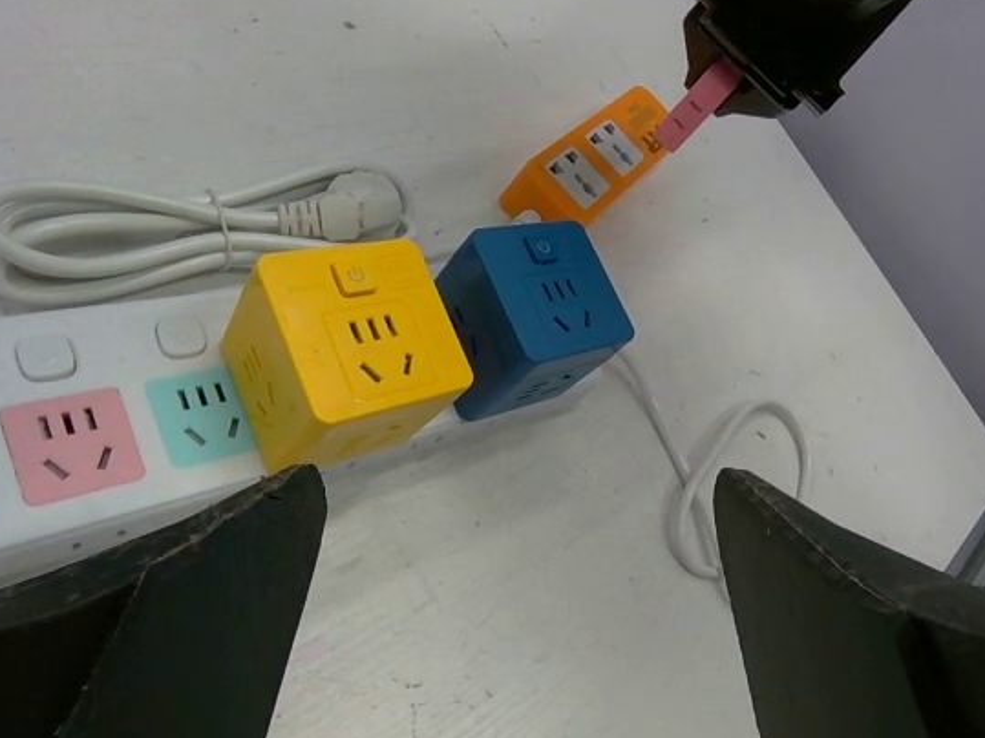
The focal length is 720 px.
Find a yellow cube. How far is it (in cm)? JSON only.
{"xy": [346, 351], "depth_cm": 22.4}
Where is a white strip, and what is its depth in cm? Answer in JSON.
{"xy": [19, 351], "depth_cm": 22.8}
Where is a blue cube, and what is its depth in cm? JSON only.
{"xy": [532, 315], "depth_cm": 27.2}
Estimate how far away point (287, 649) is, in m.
0.133
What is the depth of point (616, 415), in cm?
39.6
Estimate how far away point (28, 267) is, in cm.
24.2
